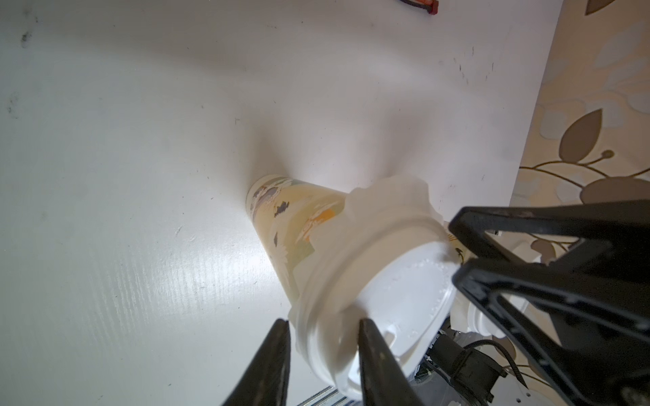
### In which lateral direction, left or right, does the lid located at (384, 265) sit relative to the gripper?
Right

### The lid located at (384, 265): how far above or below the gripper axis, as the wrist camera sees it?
Up by 25 millimetres

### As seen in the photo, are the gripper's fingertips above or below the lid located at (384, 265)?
Below

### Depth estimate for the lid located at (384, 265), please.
93 millimetres

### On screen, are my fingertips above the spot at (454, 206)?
No

